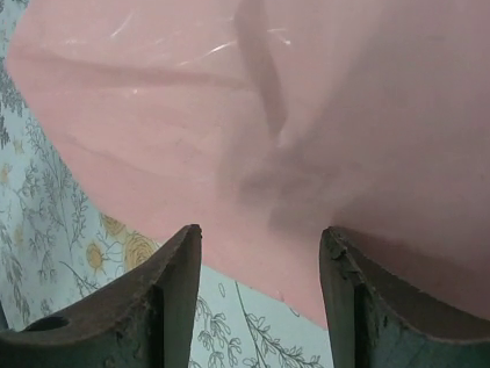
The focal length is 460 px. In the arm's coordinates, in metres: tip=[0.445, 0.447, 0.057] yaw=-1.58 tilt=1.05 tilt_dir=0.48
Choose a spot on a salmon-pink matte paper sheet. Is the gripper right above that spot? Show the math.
Salmon-pink matte paper sheet: pixel (404, 74)
Where the gripper would land: (307, 229)
Offset right in the image ≈ 0.042 m
Offset up in the image ≈ 0.050 m
Image right, in the arm's axes = (cos(yaw), sin(yaw)) = (cos(-1.58), sin(-1.58)) = (-0.009, -1.000)
Image up, in the arm's axes = (-sin(yaw), cos(yaw)) = (1.000, -0.009)
Move = offset right × image right + offset up × image up = 0.042 × (-0.009, -1.000) + 0.050 × (1.000, -0.009) = (0.050, -0.042) m
Target = tip + move = (0.445, 0.447) + (0.050, -0.042) = (0.495, 0.405) m
Length of the move = √(0.050² + (-0.042)²) = 0.065 m
Lined up (within 0.02 m)? 0.065 ≥ 0.02, so no
